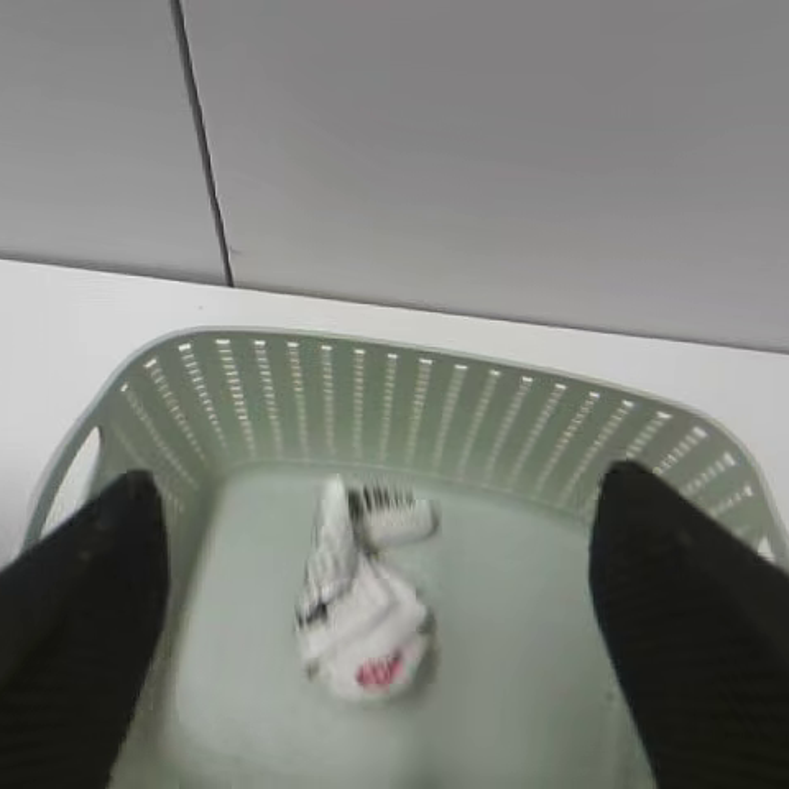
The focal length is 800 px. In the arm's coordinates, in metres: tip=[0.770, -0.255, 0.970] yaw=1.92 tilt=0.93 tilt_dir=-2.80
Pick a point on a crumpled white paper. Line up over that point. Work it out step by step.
Crumpled white paper: pixel (357, 602)
Spot straight below the gripper: (373, 680)
Offset right in the image: about -0.005 m
Offset up in the image: about 0.024 m
Image right, in the arm's axes = (cos(yaw), sin(yaw)) = (cos(1.92), sin(1.92)) = (-0.342, 0.940)
Image up, in the arm's axes = (-sin(yaw), cos(yaw)) = (-0.940, -0.342)
Move = offset right * image right + offset up * image up = -0.005 * (-0.342, 0.940) + 0.024 * (-0.940, -0.342) = (-0.021, -0.013) m
Target = tip + move = (0.770, -0.255) + (-0.021, -0.013) = (0.749, -0.268) m
Distance to move = sqrt((-0.021)^2 + (-0.013)^2) = 0.025 m
Lined up already (within 0.02 m)? 0.025 >= 0.02, so no
